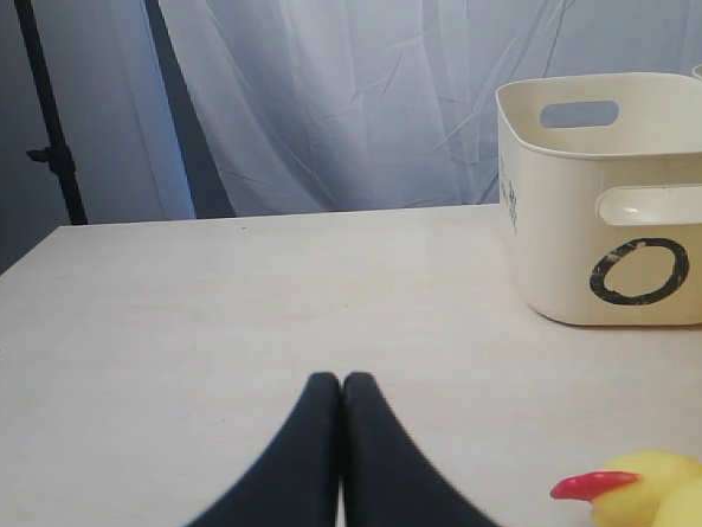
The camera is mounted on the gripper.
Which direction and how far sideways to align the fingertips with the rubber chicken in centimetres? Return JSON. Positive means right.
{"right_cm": 14.1}
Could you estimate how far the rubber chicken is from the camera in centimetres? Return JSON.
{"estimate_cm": 26.4}
